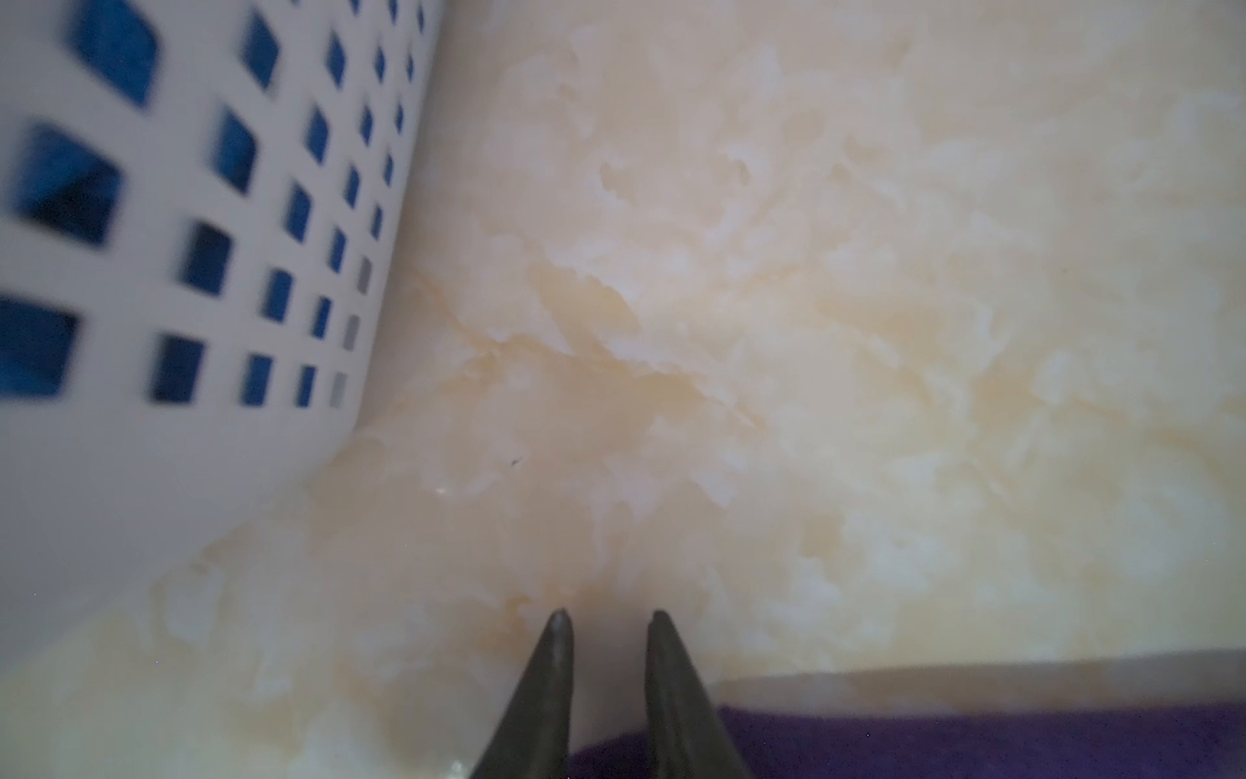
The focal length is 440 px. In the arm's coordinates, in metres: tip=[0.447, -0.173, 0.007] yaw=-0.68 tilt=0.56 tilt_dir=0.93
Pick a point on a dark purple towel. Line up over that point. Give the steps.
Dark purple towel: at (828, 750)
Where the gripper would land: (603, 635)
Offset right in the image ~ 0.048 m
Offset up in the image ~ -0.021 m
Image right, in the arm's axes = (cos(yaw), sin(yaw)) = (cos(-0.68), sin(-0.68)) = (0.778, -0.629)
Image up, in the arm's axes = (-sin(yaw), cos(yaw)) = (0.629, 0.778)
Move = offset right * image right + offset up * image up = 0.048 * (0.778, -0.629) + (-0.021) * (0.629, 0.778) = (0.024, -0.047) m
Target = tip + move = (0.447, -0.173) + (0.024, -0.047) = (0.471, -0.220) m
Distance to move = sqrt(0.024**2 + (-0.047)**2) = 0.053 m
Already lined up (within 0.02 m)? 0.053 >= 0.02, so no
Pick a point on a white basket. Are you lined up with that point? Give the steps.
White basket: at (153, 236)
Where the gripper would land: (603, 635)
Offset right in the image ~ -0.045 m
Offset up in the image ~ 0.060 m
Image right, in the arm's axes = (cos(yaw), sin(yaw)) = (cos(-0.68), sin(-0.68)) = (0.778, -0.629)
Image up, in the arm's axes = (-sin(yaw), cos(yaw)) = (0.629, 0.778)
Move = offset right * image right + offset up * image up = -0.045 * (0.778, -0.629) + 0.060 * (0.629, 0.778) = (0.003, 0.075) m
Target = tip + move = (0.447, -0.173) + (0.003, 0.075) = (0.450, -0.098) m
Distance to move = sqrt(0.003**2 + 0.075**2) = 0.075 m
Lined up (within 0.02 m)? 0.075 >= 0.02, so no
